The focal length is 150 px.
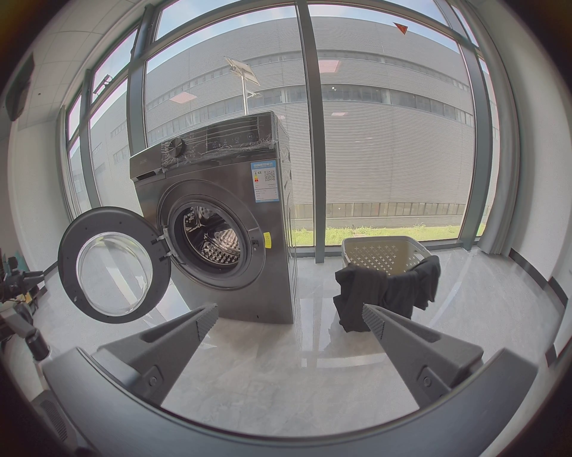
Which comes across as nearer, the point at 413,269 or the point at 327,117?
the point at 413,269

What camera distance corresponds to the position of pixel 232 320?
70.8 centimetres

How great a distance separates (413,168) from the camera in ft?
2.925

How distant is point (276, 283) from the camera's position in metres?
0.552

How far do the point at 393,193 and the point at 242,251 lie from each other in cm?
110.4

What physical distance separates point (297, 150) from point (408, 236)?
81.4 centimetres

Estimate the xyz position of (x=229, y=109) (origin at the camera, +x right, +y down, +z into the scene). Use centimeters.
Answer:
(-38.4, -80.6, 85.7)

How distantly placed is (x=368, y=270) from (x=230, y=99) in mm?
1257

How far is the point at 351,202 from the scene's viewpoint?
1056 millimetres

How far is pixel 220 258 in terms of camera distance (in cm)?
67.1

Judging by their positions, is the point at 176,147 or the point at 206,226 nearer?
the point at 176,147

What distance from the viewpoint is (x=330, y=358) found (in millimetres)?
503

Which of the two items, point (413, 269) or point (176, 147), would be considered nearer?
point (176, 147)

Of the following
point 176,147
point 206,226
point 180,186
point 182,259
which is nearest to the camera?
point 176,147

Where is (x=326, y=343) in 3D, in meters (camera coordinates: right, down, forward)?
(0.174, 0.504, 0.571)

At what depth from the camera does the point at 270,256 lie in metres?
0.502

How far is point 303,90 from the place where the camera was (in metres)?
0.775

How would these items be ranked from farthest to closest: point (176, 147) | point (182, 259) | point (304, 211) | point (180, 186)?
point (304, 211) > point (182, 259) > point (180, 186) > point (176, 147)

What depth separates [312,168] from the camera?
2.978 ft

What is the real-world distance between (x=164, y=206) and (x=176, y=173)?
149 millimetres

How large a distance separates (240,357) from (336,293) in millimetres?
603

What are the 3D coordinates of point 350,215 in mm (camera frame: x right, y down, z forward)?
(471, -98, 1096)

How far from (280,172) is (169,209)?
1.374 feet
